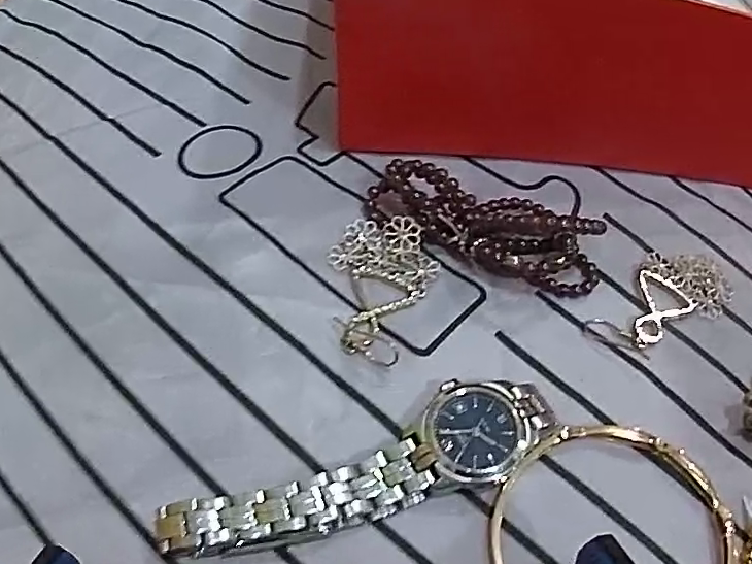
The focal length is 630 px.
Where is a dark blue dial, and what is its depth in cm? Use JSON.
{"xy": [475, 426], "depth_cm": 13.7}
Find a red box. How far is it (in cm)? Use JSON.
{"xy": [549, 3], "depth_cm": 13.4}
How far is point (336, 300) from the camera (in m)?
0.16
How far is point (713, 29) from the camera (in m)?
0.13
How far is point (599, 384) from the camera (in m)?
0.15
